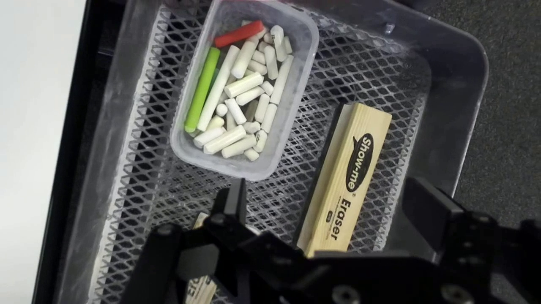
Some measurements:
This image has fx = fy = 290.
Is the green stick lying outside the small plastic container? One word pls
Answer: No
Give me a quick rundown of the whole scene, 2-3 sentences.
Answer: A camera looks down into a dark basket with a mesh bottom. Inside are a translucent container of mostly white chalk pieces, plus one red and one green stick, and a light wooden-looking block labelled Show-me Eraser. Black gripper parts cover the bottom of the view, with a white surface on the left and dark grey flooring on the right.
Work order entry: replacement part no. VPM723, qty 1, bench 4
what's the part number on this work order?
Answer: The part number is VPM723.
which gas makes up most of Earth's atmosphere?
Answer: Nitrogen
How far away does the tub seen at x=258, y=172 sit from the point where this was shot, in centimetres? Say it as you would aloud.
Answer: twenty-four centimetres
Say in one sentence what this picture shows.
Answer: A dark mesh-bottomed basket seen from above, holding a small plastic container of chalk pieces and a Show-me eraser, with a black gripper at the bottom edge.
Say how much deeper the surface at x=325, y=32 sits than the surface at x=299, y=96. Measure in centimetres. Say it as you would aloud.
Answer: four centimetres
